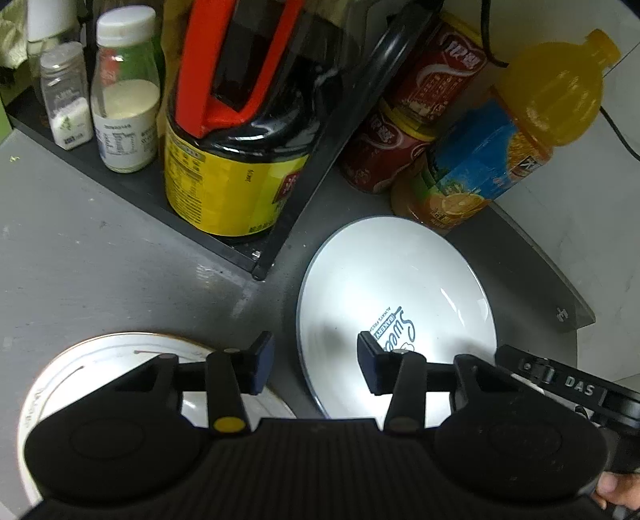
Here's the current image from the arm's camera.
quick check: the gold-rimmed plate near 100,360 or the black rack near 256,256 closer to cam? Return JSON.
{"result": "gold-rimmed plate"}
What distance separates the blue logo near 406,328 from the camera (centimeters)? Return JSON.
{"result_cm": 25.4}
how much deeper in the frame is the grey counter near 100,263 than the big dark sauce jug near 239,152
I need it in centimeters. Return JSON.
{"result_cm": 4.6}
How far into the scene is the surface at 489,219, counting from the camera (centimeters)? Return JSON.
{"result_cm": 33.3}
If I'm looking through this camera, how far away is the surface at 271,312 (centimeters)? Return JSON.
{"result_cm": 22.1}
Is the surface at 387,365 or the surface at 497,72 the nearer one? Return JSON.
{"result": "surface at 387,365"}
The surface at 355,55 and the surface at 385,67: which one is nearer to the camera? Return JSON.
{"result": "surface at 385,67"}
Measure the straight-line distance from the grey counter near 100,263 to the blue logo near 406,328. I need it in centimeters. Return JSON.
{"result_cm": 25.8}
